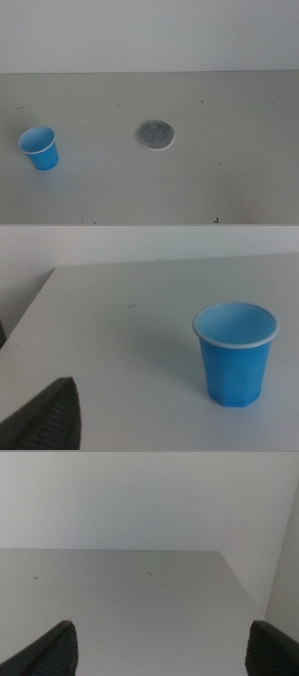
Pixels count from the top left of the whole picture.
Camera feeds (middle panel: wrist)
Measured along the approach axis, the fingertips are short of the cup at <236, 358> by 6.5 inches.
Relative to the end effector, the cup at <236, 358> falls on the right.
